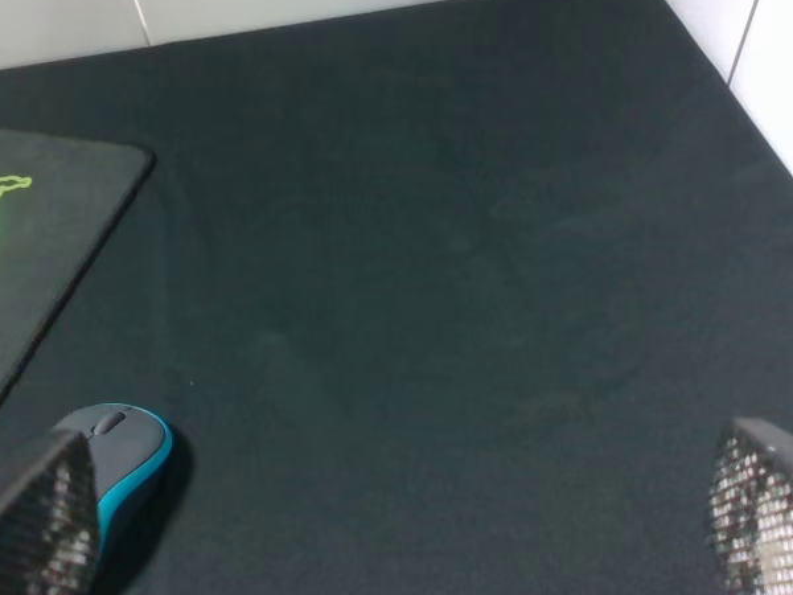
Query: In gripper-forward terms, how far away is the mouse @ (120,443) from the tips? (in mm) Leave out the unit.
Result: 221
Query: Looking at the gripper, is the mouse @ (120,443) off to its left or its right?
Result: left
